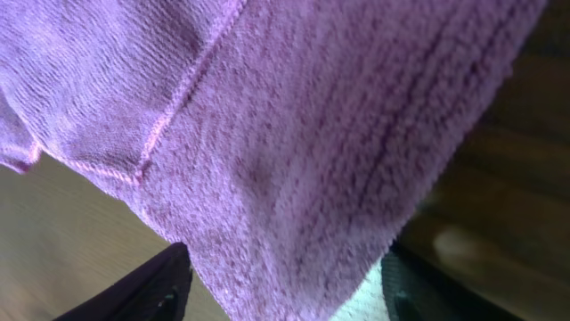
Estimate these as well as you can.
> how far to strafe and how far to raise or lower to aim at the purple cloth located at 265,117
The move is 0.2 in left and 1.7 in up.
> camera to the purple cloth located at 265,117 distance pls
Approximately 4.0 in.
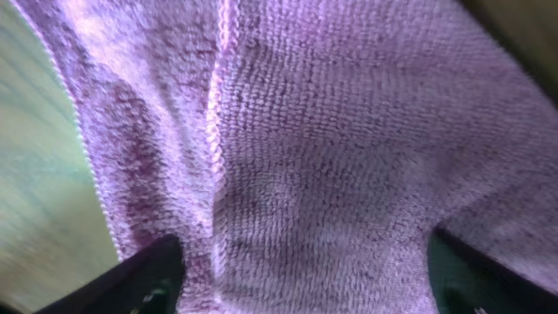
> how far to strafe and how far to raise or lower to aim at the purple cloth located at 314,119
The move is 0.2 in right and 1.7 in up.
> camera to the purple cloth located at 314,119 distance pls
Approximately 3.2 in.
